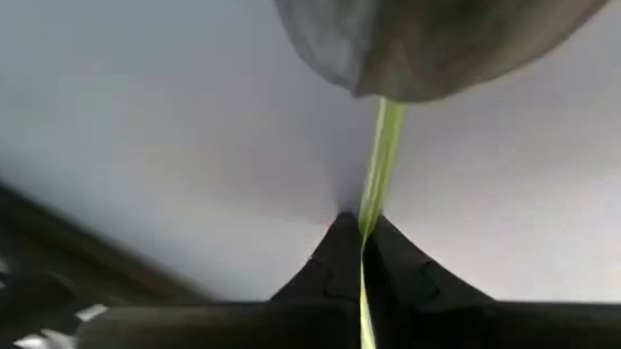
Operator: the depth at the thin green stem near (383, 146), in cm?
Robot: It's 8.3 cm away.
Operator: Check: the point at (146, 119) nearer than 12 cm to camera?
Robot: yes
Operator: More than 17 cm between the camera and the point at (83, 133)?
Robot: no
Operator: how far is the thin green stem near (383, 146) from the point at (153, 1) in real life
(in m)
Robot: It comes to 0.055 m.
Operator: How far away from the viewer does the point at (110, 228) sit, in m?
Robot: About 0.111 m.
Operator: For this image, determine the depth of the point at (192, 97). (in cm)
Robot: Around 7.5 cm.
